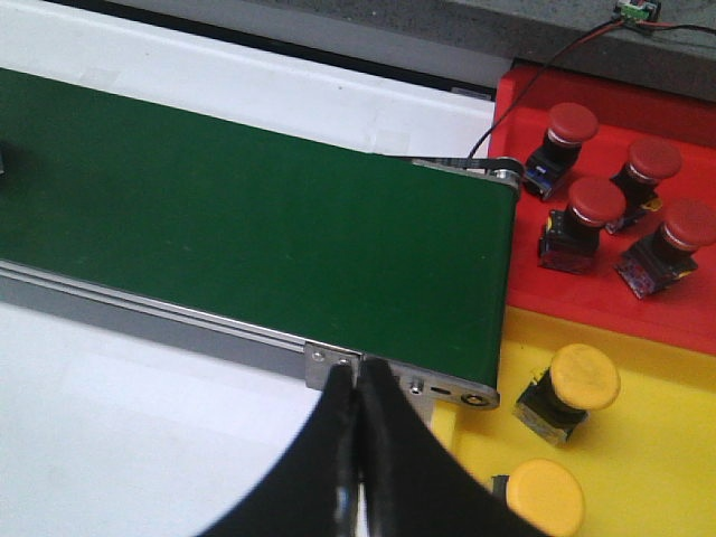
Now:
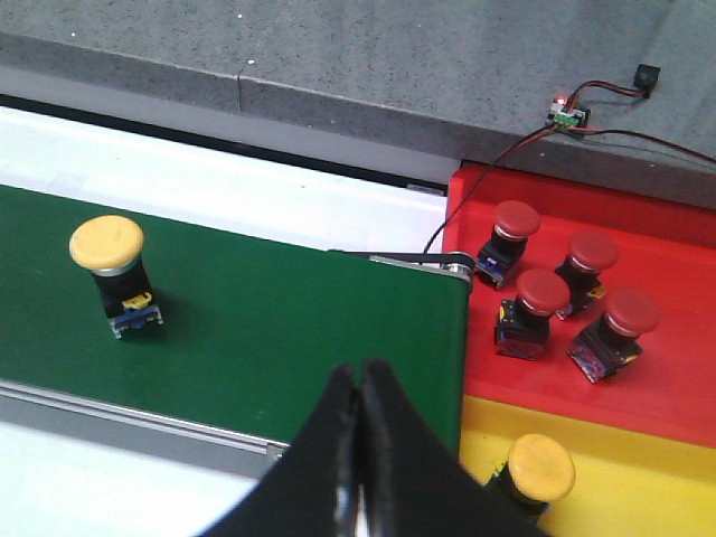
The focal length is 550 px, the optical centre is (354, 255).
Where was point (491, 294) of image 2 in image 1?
[537, 205]
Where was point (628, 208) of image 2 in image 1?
[693, 117]
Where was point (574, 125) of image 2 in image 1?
[643, 20]
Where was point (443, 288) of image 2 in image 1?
[488, 195]
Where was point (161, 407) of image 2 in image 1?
[198, 302]
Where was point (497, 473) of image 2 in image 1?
[535, 382]
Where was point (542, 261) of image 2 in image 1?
[595, 170]
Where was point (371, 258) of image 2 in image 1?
[414, 163]
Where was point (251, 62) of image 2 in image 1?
out of view
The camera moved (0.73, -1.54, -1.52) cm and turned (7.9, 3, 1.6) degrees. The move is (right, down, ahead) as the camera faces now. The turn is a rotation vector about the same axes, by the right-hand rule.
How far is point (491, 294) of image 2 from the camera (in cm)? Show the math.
In image 1: (537, 205)
Lens distortion: small
Without the rotation = (537, 205) rotated by (-7.9, -3, -1.6) degrees = (505, 277)
Shift in y = 277 - 294 = -17 px
Pixels from centre = 277 - 255 = 22 px
Depth = (focal length * move down - pixels from centre * move ahead) / shift = (550 * (-1.54) - 22 * (-1.52)) / (-17) = (-847 - (-33.44)) / (-17) = -813.56 / (-17) = 47.9 cm
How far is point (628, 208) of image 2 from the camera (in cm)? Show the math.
In image 1: (693, 117)
Lens distortion: small
Without the rotation = (693, 117) rotated by (-7.9, -3, -1.6) degrees = (644, 190)
Shift in y = 190 - 208 = -18 px
Pixels from centre = 190 - 255 = -65 px
Depth = (focal length * move down - pixels from centre * move ahead) / shift = (550 * (-1.54) - (-65) * (-1.52)) / (-18) = (-847 - 98.8) / (-18) = -945.8 / (-18) = 52.5 cm
